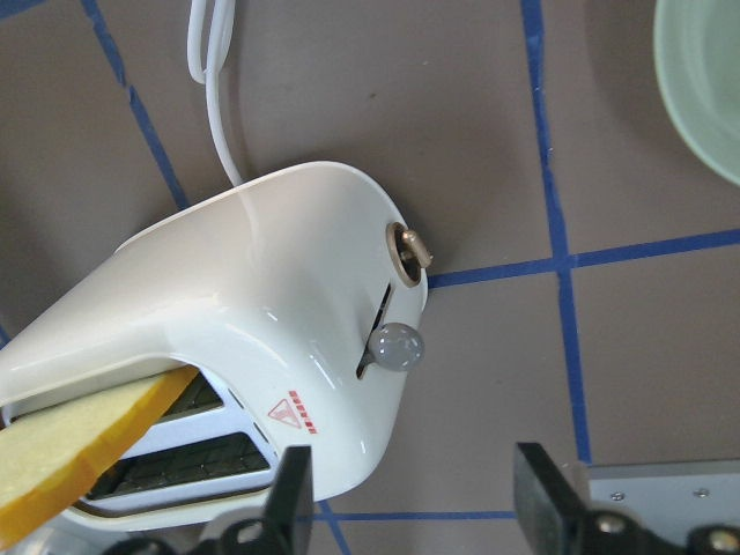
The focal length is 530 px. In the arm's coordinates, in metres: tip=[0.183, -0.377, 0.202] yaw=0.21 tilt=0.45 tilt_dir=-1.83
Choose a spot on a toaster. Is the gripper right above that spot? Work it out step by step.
Toaster: at (263, 286)
Where the gripper would land: (460, 218)
Error right in the image ~ -0.075 m
Error up in the image ~ 0.017 m (as if seen from straight overhead; perspective puts the point's pixel below the landing spot)
Image right, in the arm's axes = (cos(yaw), sin(yaw)) = (cos(0.21), sin(0.21)) = (0.978, 0.208)
Image up, in the arm's axes = (-sin(yaw), cos(yaw)) = (-0.208, 0.978)
Move = error right * image right + error up * image up = -0.075 * (0.978, 0.208) + 0.017 * (-0.208, 0.978) = (-0.077, 0.001) m
Target = tip + move = (0.183, -0.377) + (-0.077, 0.001) = (0.106, -0.376) m
Length of the move = sqrt((-0.077)**2 + 0.001**2) = 0.077 m
Lined up (within 0.02 m)? 0.077 >= 0.02, so no
